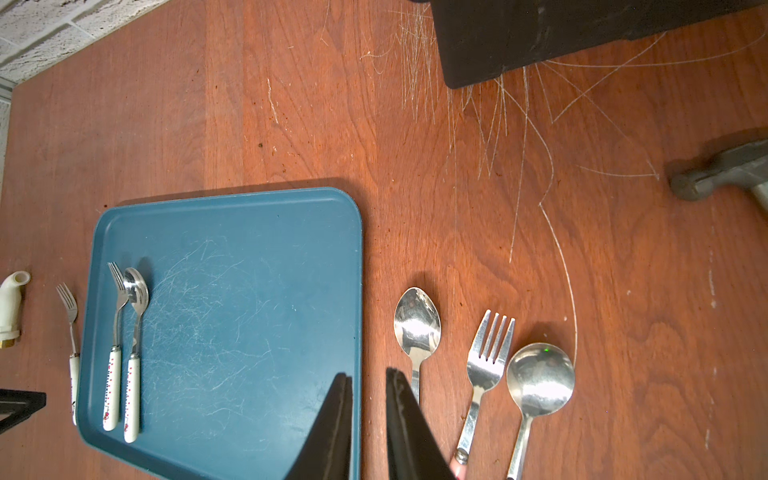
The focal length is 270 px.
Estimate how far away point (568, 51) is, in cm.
18.4
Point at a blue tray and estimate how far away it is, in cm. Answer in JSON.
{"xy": [249, 264], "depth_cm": 26.8}
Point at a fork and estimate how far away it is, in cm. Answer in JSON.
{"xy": [486, 364], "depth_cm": 18.7}
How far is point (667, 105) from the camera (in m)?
0.168
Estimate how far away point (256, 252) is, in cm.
26.6
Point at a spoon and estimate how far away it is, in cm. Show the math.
Location: (417, 319)
Endpoints: (401, 348), (440, 336)
Span in pixels = √((440 - 401)² + (348 - 336)²) = 41 px
Actual span ≈ 3.0 cm
Distance = focal length · actual span / span in pixels = 270 · 3.0 / 41 = 19.8 cm
